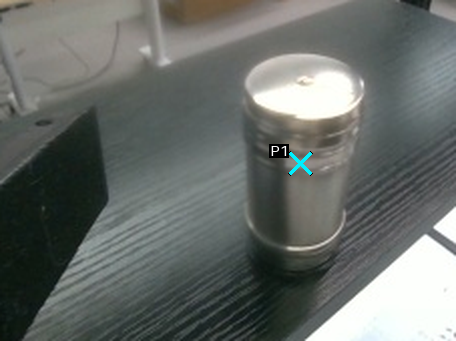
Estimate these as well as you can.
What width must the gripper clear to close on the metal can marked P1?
Something like 3.7 centimeters.

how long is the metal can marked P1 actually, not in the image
Around 8.7 centimeters, longest side.

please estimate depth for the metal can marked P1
14.4 centimeters or so.

